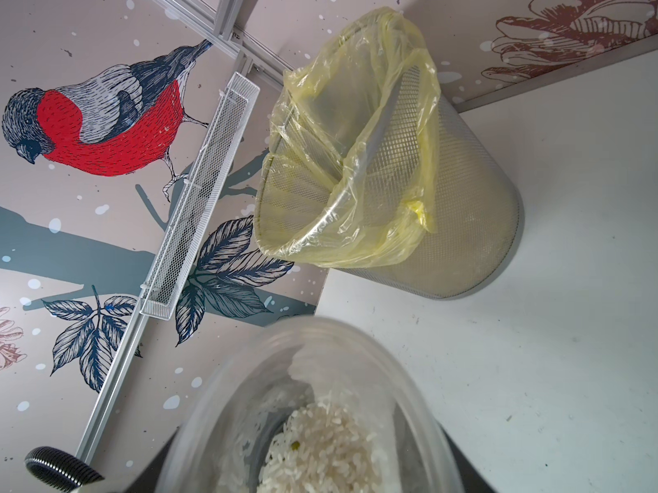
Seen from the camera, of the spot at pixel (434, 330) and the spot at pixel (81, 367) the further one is the spot at pixel (81, 367).
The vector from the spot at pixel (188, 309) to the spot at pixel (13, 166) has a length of 38.2 cm.
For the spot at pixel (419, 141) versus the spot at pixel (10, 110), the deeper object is the spot at pixel (10, 110).
